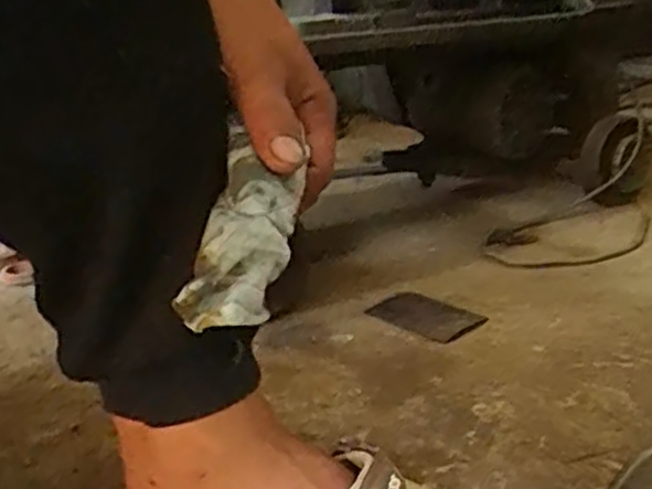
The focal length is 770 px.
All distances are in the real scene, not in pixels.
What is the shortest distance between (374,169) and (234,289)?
1.11 metres

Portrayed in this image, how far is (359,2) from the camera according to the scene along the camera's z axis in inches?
44.05

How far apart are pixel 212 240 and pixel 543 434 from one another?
35.8 cm

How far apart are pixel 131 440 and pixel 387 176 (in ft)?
3.35

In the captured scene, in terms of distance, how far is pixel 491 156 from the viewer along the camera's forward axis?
4.273 ft

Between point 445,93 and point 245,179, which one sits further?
point 445,93

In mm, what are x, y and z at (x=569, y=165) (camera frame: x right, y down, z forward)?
(459, -150, 1412)

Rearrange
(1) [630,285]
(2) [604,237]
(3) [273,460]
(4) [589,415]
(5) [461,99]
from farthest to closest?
(5) [461,99], (2) [604,237], (1) [630,285], (4) [589,415], (3) [273,460]

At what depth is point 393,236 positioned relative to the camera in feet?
3.87

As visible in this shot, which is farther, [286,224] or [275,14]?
[275,14]

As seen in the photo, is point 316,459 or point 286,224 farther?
point 316,459

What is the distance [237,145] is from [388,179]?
1.02m

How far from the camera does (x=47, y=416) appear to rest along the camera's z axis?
2.267 feet

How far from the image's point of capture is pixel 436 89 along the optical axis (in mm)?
1371

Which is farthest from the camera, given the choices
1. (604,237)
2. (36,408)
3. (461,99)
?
(461,99)

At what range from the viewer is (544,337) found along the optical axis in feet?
2.46

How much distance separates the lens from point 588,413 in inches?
23.79

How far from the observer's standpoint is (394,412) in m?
0.64

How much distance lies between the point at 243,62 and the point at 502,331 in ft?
1.62

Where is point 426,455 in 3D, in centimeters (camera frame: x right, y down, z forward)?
(7.6, 15.9, 57.9)

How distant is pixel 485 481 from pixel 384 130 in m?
1.03

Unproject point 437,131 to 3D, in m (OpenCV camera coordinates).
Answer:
(0.206, -0.208, 1.406)

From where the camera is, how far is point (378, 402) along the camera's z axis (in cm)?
65.8
